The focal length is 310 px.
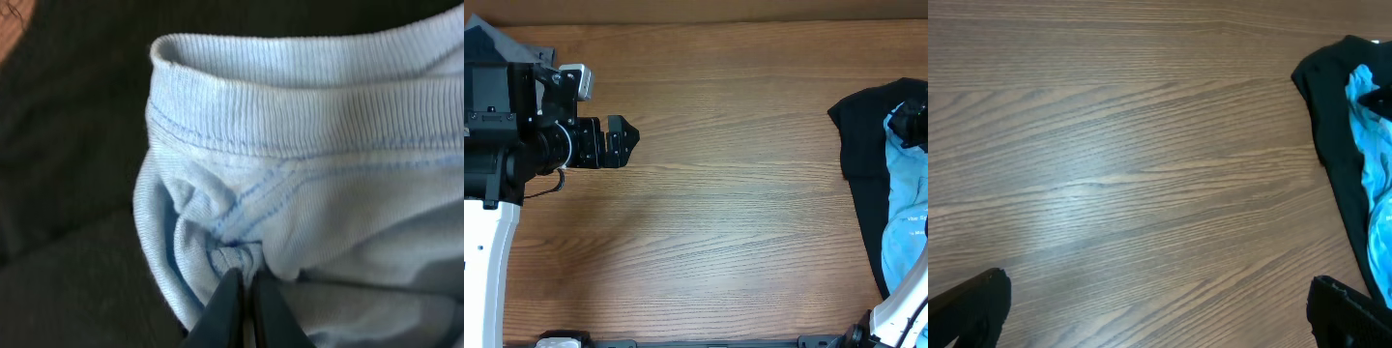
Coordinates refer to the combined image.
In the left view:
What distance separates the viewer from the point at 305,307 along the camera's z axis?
0.092m

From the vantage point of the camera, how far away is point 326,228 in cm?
8.7

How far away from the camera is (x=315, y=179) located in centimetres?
8.4

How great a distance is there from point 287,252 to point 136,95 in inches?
2.80

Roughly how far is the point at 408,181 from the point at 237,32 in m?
0.066

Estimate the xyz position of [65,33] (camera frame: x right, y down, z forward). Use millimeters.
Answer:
(-60, -50, 114)

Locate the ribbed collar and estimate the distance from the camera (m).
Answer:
(328,96), 0.079 m

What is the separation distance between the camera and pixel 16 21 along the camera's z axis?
122 millimetres

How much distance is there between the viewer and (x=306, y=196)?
0.280 feet

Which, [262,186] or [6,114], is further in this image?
[6,114]

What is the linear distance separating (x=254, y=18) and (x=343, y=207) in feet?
0.201

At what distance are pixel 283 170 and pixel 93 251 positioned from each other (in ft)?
0.262

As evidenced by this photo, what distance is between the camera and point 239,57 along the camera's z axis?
8.4 cm

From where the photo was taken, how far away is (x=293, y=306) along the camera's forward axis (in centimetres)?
9.3

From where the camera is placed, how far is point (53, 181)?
0.121 meters

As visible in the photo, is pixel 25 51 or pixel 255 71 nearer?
pixel 255 71

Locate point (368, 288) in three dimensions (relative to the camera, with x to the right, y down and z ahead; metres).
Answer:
(0.040, 0.034, 0.090)
